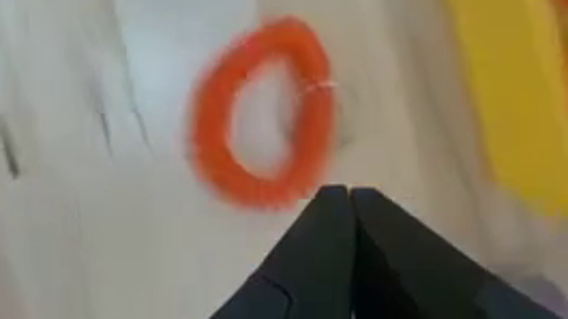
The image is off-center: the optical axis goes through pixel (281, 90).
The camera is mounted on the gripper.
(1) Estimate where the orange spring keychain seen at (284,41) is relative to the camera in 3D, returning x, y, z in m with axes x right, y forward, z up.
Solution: (0.000, 0.217, 0.016)
